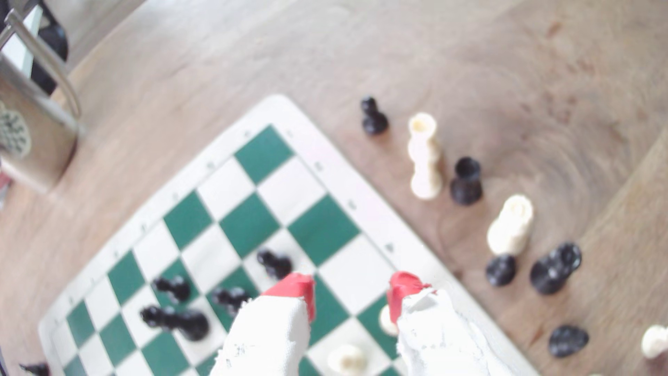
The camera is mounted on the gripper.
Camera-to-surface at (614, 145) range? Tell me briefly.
Roughly 24.0 centimetres.
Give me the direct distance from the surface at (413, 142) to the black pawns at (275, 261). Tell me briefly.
Roughly 10.5 centimetres in a straight line.
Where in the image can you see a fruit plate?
I can't tell, because I don't see any fruit plate.
